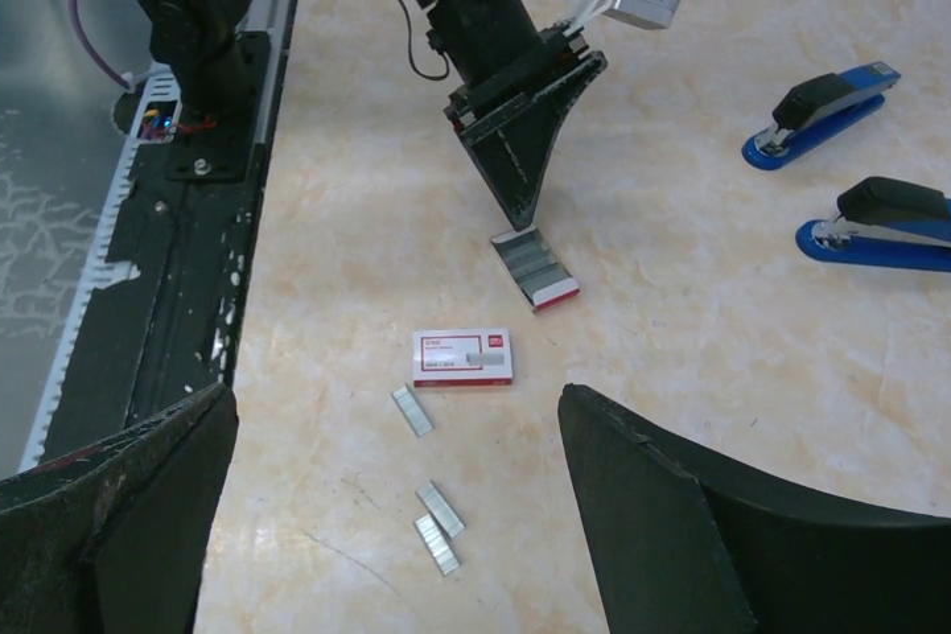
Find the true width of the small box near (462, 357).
~40 millimetres
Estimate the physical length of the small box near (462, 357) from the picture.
~67 millimetres
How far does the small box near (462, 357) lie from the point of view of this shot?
~401 millimetres
